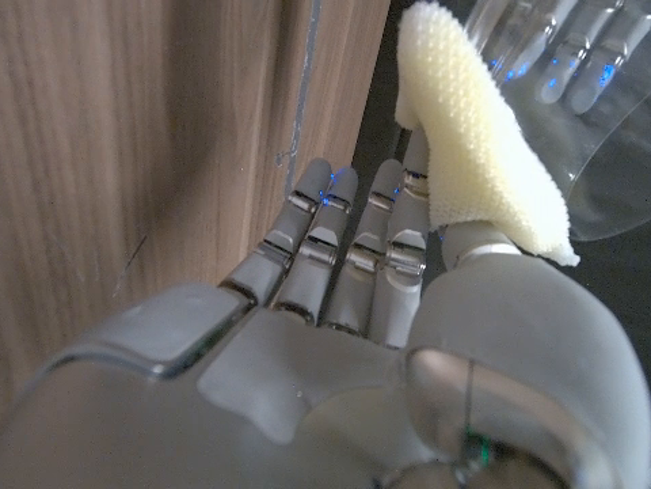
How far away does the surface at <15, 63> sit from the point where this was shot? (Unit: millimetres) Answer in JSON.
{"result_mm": 136}
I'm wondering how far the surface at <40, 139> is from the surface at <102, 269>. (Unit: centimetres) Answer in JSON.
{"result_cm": 7.4}
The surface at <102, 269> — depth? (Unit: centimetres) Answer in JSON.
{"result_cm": 19.8}
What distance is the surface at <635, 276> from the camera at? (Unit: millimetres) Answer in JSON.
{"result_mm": 475}
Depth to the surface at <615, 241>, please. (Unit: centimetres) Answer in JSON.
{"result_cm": 47.1}
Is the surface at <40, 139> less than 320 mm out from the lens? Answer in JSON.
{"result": true}
